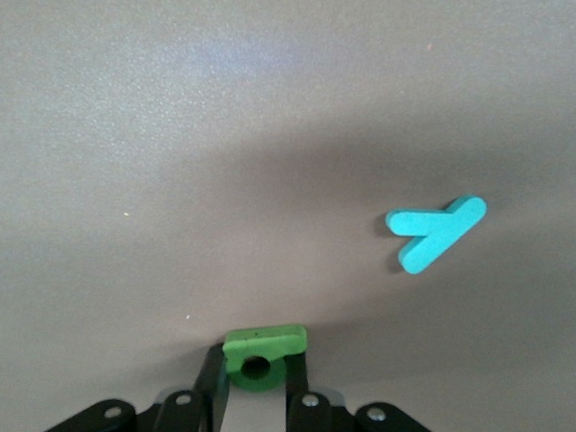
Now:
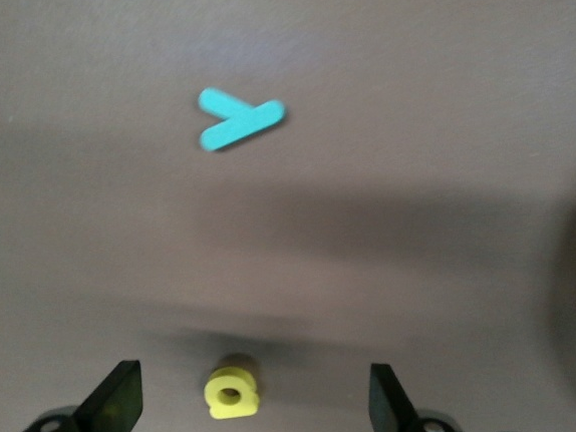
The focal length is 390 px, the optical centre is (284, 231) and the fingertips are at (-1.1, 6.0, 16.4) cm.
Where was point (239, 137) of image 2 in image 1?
[443, 251]
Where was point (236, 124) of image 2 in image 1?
[436, 239]
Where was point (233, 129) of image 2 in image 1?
[434, 245]
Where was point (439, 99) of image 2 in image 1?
out of view
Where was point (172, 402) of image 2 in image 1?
out of view
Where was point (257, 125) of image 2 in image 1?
[460, 231]
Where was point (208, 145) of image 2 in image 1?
[412, 270]
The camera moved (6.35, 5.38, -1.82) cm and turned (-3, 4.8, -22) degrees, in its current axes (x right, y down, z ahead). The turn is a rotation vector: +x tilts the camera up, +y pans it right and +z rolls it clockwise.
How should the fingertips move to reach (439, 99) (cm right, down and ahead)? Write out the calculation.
Match in image 1: out of view, so can't triangulate
Depth: about 15.4 cm
Right of the camera = (x - centre x) * depth / focal length = (439 - 284) * 15.4 / 390 = 6.1 cm
Down from the camera = (y - centre y) * depth / focal length = (99 - 231) * 15.4 / 390 = -5.2 cm
From the fingertips = (right, down, depth) - fingertips = (6.1, -5.2, 15.4) - (-1.1, 6.0, 16.4) = (7.2, -11.2, -1.0) cm
Would closing now pinch that exact spot? no
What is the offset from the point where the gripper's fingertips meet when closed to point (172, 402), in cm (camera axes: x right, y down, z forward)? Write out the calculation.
Match in image 1: out of view, so can't triangulate
Depth: about 20.2 cm
Right of the camera: about -5.9 cm
Down from the camera: about 9.0 cm
From the fingertips = (right, down, depth) - fingertips = (-5.9, 9.0, 20.2) - (-1.1, 6.0, 16.4) = (-4.8, 3.0, 3.8) cm
Would closing now pinch that exact spot? no
